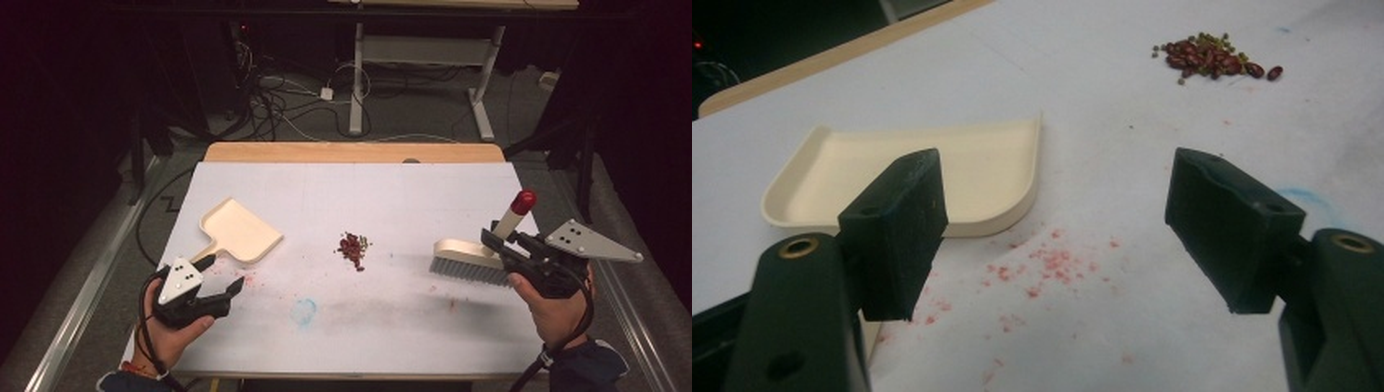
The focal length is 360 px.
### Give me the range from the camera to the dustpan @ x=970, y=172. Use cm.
The estimated depth of the dustpan @ x=970, y=172 from the camera is 23.9 cm.

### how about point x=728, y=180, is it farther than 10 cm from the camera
Yes

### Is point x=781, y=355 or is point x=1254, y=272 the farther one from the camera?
Of point x=781, y=355 and point x=1254, y=272, the more distant from the viewpoint is point x=1254, y=272.

